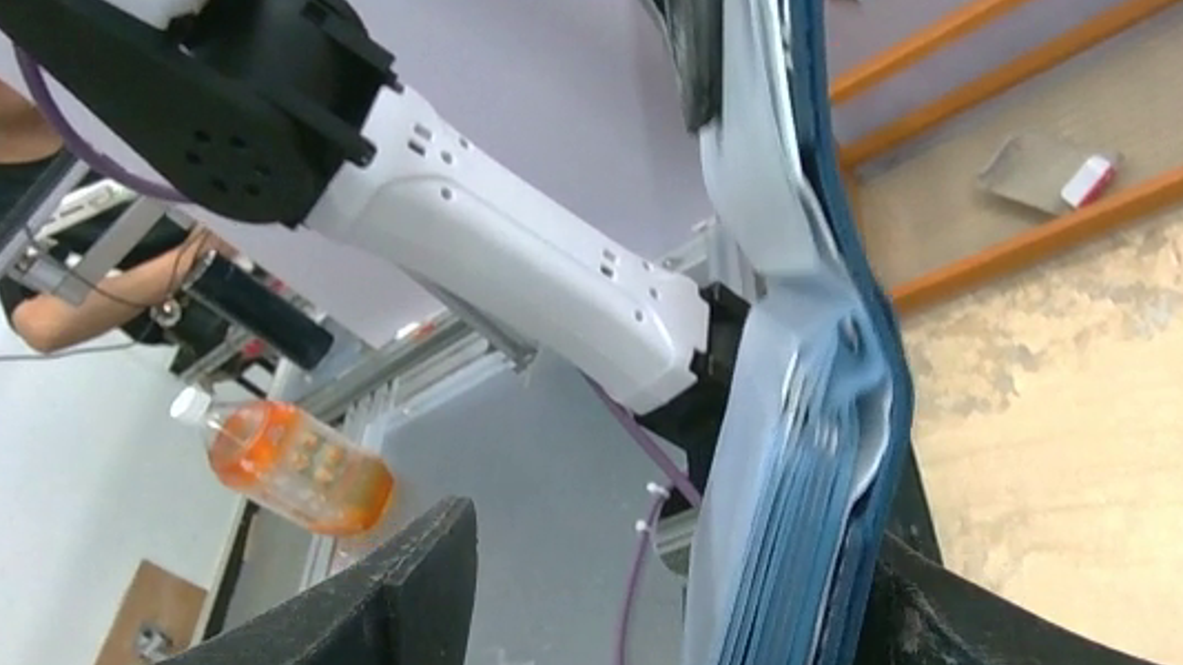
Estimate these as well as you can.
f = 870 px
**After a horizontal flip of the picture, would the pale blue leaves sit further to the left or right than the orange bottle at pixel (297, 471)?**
left

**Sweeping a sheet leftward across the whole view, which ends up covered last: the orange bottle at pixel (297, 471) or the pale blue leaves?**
the orange bottle

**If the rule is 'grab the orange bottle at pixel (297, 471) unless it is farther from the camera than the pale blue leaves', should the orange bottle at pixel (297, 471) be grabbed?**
no

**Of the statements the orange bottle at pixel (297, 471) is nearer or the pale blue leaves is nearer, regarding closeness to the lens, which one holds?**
the pale blue leaves is nearer

